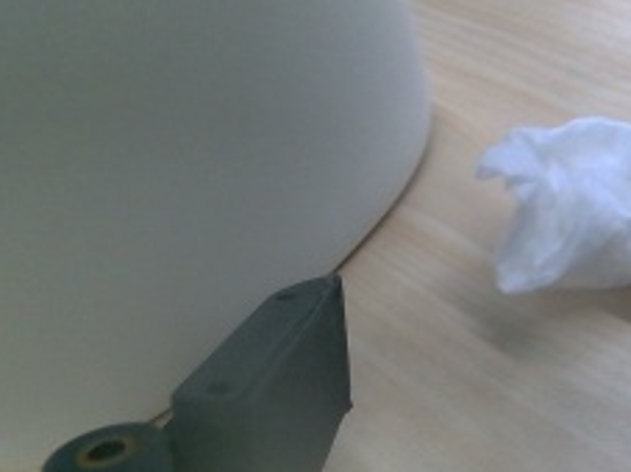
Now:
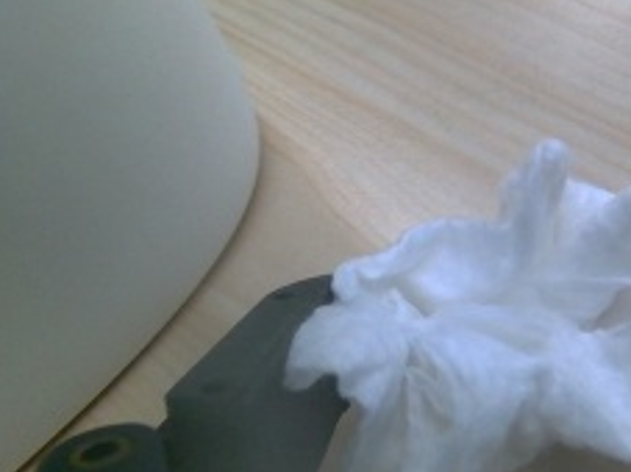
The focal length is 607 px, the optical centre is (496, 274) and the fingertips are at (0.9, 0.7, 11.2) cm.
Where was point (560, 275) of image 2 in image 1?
out of view
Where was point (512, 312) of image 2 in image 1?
out of view
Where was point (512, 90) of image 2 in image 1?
[611, 71]
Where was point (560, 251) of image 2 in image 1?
out of view
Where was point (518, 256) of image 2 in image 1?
out of view
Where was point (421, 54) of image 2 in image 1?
[539, 50]
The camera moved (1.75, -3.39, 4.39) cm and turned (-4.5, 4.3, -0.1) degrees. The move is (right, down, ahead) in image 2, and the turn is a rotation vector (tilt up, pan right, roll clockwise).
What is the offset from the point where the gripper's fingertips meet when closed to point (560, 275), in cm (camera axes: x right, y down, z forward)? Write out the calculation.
Match in image 1: out of view, so can't triangulate
Estimated depth ≈ 10.2 cm
Right of the camera = (x - centre x) * depth / focal length = (560 - 496) * 10.2 / 607 = 1.1 cm
Down from the camera = (y - centre y) * depth / focal length = (275 - 274) * 10.2 / 607 = 0.0 cm
Offset = (right, down, depth) - fingertips = (1.1, 0.0, 10.2) - (0.9, 0.7, 11.2) = (0.2, -0.7, -1.0) cm
If I closed now, would that point be between the fingertips? yes
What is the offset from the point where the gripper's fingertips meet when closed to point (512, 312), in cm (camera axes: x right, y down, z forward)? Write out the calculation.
Match in image 1: out of view, so can't triangulate
Estimated depth ≈ 9.7 cm
Right of the camera = (x - centre x) * depth / focal length = (512 - 496) * 9.7 / 607 = 0.3 cm
Down from the camera = (y - centre y) * depth / focal length = (312 - 274) * 9.7 / 607 = 0.6 cm
Offset = (right, down, depth) - fingertips = (0.3, 0.6, 9.7) - (0.9, 0.7, 11.2) = (-0.6, -0.1, -1.5) cm
If I closed now, would that point be between the fingertips? yes
